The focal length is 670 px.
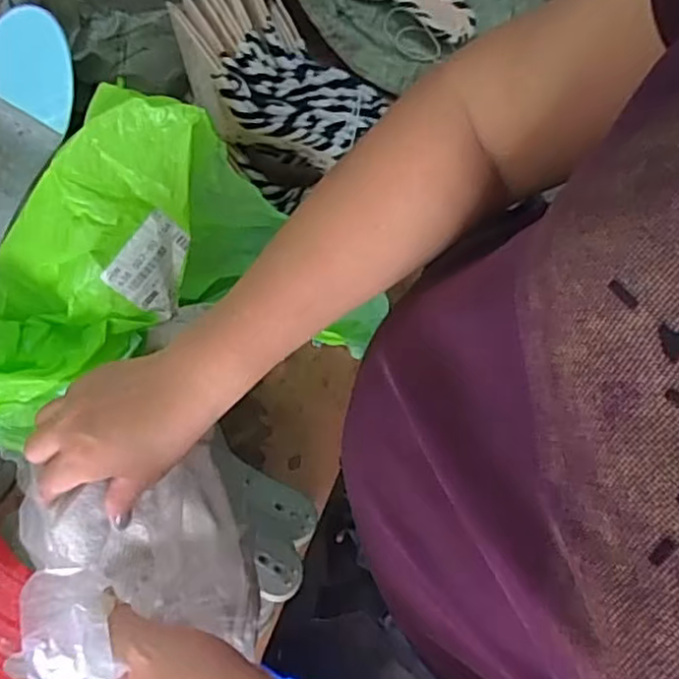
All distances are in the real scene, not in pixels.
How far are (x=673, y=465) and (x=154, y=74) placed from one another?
0.643 metres

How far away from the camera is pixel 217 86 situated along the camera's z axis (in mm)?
610

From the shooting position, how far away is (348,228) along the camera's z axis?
36.8cm

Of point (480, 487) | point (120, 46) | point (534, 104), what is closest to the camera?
point (480, 487)

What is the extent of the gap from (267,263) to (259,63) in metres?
0.337

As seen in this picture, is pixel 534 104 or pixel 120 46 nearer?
pixel 534 104

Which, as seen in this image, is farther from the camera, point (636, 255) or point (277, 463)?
point (277, 463)

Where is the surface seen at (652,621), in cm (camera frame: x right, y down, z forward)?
(7.4, 6.8, 17.1)

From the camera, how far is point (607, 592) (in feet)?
0.600

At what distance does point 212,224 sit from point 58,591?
385 mm

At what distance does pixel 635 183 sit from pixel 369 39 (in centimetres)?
73.5

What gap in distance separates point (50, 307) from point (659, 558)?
51.7cm

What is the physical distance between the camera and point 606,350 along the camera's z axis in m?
0.188

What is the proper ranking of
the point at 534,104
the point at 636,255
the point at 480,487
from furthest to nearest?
1. the point at 534,104
2. the point at 480,487
3. the point at 636,255

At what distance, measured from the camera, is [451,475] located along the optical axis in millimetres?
278

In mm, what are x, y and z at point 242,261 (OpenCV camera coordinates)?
(-103, -80, 666)

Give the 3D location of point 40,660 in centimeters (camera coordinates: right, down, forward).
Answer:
(-14.5, 15.4, 30.7)

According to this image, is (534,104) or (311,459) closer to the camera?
(534,104)

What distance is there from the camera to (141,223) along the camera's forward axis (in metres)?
0.521

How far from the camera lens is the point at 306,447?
0.689m

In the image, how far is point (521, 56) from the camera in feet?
1.062

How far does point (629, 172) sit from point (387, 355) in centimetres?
20.4

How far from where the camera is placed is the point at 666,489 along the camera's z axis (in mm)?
175
